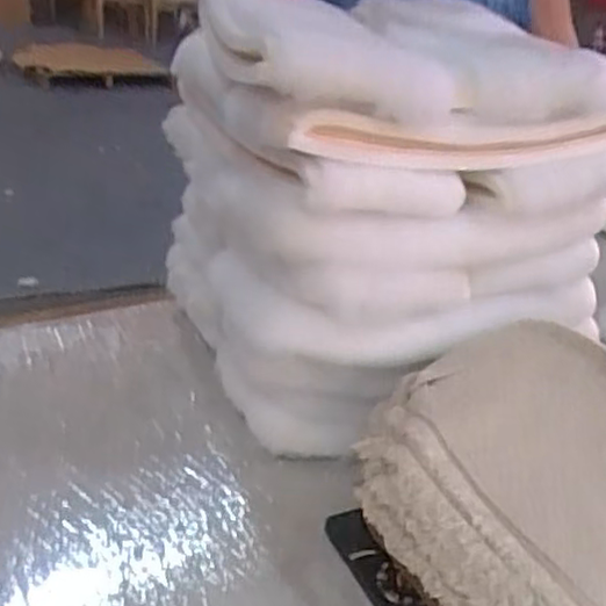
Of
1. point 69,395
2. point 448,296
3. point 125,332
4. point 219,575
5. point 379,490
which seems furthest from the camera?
point 125,332

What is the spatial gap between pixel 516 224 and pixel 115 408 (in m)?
0.558

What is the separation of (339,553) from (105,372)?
45.0 cm

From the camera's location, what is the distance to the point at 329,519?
2.778 feet

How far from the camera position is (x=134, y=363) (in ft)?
3.671

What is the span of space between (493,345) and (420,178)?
0.196 metres

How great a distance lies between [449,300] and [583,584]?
348 mm

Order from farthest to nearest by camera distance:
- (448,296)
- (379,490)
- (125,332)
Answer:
1. (125,332)
2. (448,296)
3. (379,490)

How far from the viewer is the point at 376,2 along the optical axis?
111.2 centimetres

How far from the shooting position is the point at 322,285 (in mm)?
822

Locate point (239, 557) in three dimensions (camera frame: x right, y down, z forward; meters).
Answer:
(-0.064, 0.261, 0.804)

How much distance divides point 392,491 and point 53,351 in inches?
23.76

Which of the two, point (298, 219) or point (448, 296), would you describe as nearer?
point (298, 219)

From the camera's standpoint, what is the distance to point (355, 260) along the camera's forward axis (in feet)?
2.663

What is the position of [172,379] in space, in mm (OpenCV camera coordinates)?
(-179, 105, 1084)

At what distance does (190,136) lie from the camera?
0.998 meters

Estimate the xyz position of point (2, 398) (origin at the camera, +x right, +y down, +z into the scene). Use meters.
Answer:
(-0.383, 0.122, 1.015)

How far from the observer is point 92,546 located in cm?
80.5

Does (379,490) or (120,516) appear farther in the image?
(120,516)

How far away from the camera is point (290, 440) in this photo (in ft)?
3.121

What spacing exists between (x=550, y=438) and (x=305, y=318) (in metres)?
0.278

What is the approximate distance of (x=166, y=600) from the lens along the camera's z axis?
752 millimetres

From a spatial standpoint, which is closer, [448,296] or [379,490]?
[379,490]
